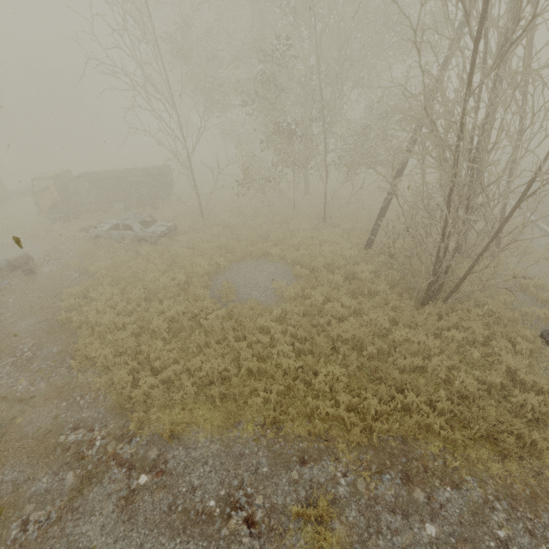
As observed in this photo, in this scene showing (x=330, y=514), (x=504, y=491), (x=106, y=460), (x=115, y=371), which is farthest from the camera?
(x=115, y=371)

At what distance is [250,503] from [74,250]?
48.0ft

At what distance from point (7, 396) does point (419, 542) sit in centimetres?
933

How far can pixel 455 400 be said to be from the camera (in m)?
5.89

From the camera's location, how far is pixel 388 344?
7.34 meters

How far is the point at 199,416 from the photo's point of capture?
20.2 feet

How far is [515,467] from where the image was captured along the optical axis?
498 centimetres

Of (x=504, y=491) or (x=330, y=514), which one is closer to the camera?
(x=330, y=514)

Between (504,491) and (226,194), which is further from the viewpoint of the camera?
(226,194)

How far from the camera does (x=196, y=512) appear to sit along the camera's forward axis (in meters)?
4.68

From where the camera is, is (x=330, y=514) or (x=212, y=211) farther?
(x=212, y=211)

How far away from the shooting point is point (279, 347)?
704cm

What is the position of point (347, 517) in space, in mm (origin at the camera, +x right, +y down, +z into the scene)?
(1205, 3997, 4512)

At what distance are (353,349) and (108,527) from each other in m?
6.16

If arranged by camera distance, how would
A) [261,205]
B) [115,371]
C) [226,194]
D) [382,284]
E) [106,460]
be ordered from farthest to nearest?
[226,194], [261,205], [382,284], [115,371], [106,460]

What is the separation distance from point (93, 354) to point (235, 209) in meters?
11.9

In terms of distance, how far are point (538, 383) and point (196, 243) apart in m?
13.1

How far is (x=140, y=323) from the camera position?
834cm

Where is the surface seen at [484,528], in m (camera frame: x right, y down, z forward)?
(3.29, 3.99, 4.30)

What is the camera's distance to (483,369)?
6777mm

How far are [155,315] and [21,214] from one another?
17199mm

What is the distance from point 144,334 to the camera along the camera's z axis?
828 cm

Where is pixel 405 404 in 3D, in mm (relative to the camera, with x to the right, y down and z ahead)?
(2831, 2813, 5941)
